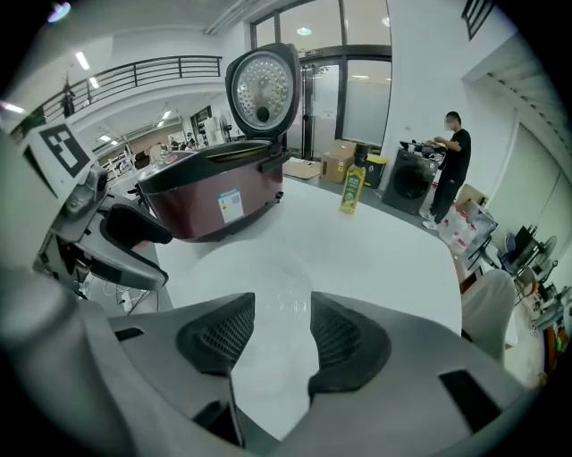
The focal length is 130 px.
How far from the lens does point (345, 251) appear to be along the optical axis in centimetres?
29.1

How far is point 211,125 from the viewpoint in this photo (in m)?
3.623

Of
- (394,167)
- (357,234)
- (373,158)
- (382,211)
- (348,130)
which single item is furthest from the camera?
(348,130)

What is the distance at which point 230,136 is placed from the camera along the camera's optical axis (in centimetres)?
341.0

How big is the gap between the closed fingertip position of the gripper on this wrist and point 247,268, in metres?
0.173

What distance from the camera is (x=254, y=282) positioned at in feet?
0.783

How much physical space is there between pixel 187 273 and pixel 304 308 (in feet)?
0.818

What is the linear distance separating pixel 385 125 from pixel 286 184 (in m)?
2.828

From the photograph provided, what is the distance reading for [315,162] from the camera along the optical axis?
10.567 ft

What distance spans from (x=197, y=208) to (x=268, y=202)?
0.535 feet

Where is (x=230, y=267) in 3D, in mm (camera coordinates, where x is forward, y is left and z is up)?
(264, 111, -86)

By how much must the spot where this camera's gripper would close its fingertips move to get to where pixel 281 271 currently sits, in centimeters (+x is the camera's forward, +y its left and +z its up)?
(15.1, -0.2, -3.7)

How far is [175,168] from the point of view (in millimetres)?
150

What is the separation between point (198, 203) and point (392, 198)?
236.7cm

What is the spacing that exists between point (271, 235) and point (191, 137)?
644.6 centimetres

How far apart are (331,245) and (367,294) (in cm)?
13.6

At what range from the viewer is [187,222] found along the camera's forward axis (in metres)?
0.206

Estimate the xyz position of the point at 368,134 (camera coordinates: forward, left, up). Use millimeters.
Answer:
(2127, -1701, 1835)

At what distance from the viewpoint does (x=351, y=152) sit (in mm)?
2162

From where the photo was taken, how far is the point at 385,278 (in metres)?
0.230

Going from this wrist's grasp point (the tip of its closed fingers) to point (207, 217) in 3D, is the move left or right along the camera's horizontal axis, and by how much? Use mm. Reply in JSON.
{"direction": "left", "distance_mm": 126}

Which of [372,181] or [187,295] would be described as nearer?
[187,295]

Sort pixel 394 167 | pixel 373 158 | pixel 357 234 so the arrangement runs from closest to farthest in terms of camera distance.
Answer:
pixel 357 234
pixel 394 167
pixel 373 158

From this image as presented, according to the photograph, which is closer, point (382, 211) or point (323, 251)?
point (323, 251)

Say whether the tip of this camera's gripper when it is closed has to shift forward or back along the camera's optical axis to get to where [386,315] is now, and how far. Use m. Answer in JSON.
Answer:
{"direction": "back", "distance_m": 0.051}

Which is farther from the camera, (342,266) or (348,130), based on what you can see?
(348,130)

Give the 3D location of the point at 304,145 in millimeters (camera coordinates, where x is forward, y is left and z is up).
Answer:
(3137, -532, 2076)
